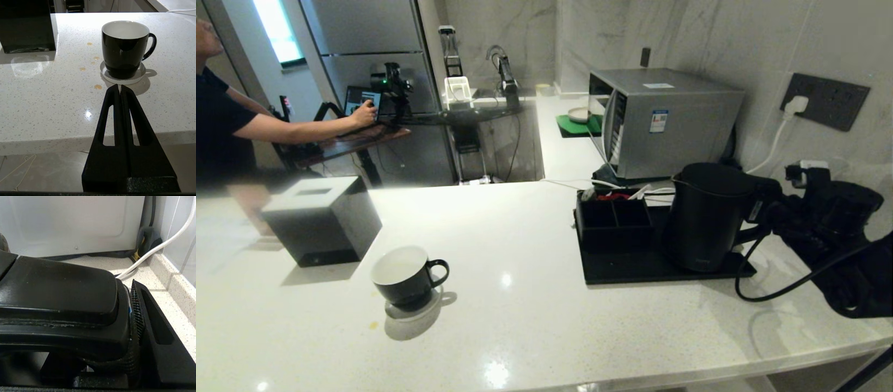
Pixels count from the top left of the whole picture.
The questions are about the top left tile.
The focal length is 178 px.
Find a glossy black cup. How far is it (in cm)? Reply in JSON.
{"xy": [124, 51], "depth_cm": 32.7}
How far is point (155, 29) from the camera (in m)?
0.60
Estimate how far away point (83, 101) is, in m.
0.34
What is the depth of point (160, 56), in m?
0.47
